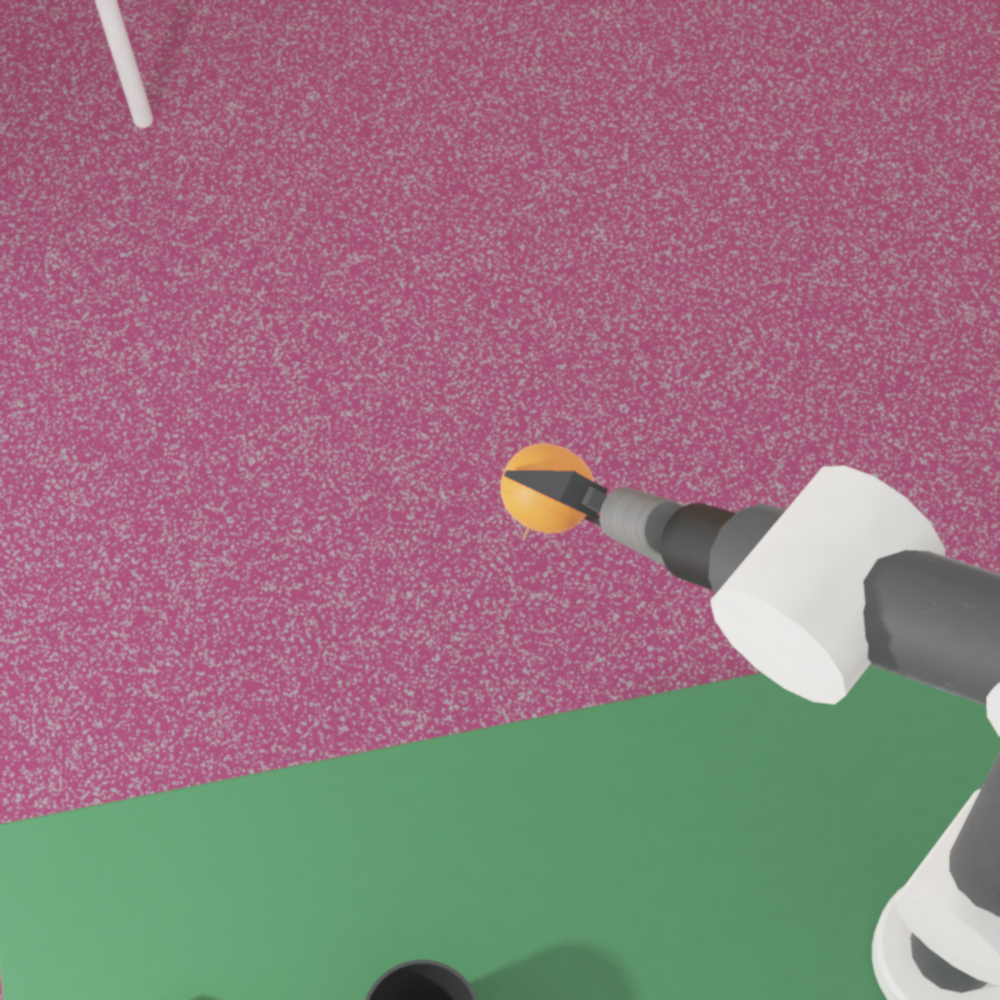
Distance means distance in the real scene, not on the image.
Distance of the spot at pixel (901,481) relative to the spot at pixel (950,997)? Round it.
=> 4 feet
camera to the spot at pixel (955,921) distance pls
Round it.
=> 5 feet
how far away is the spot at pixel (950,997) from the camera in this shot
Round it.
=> 5 feet
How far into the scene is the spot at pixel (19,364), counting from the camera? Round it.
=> 9 feet
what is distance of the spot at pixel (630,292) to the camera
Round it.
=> 9 feet
